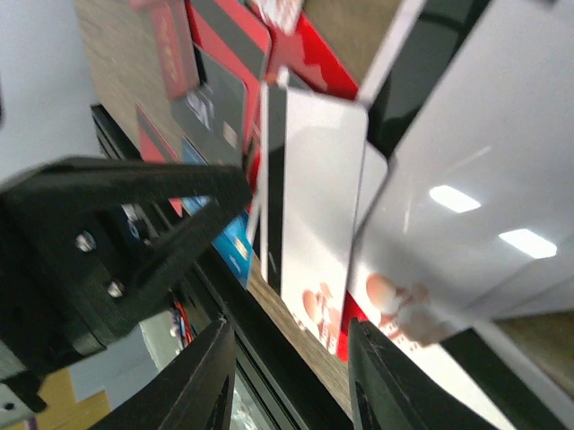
Input: Is the point at (51, 295) farther from the camera than the point at (438, 308), or is it the other way around?
Output: The point at (51, 295).
Input: delta depth the point at (191, 325) vs the point at (364, 217)? No need to be exact. Spell it out.
Output: Nineteen centimetres.
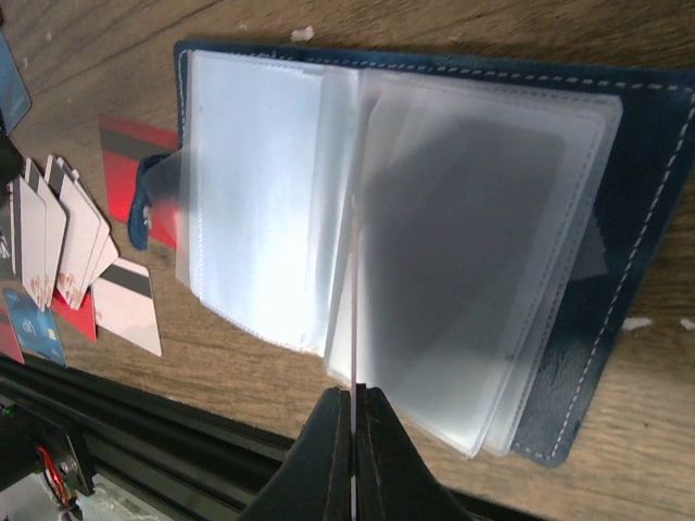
Input: Is the point at (266, 443) farther from the camera than the point at (507, 335), or is it the other way around?
Output: The point at (266, 443).
Input: delta depth the point at (384, 384) vs the point at (419, 471)? No need to be exact. Spell it out.
Output: Seven centimetres.
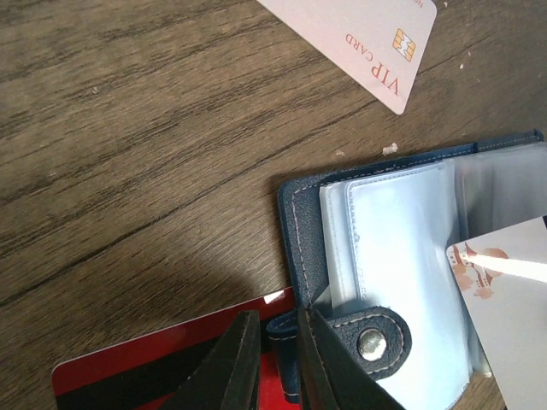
Input: Is the point at (416, 383) farther from the camera than the point at (78, 221), or is it the other way around?
Output: The point at (416, 383).
Input: delta depth the point at (414, 383) vs the point at (97, 102)? No need to be exact. Spell it out.
Output: Four centimetres.
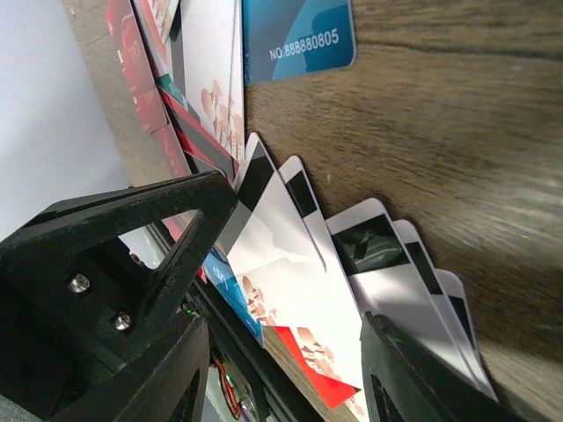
Input: Is the point at (69, 350) farther from the camera than the point at (157, 86), or is it the other way around?
Output: The point at (157, 86).
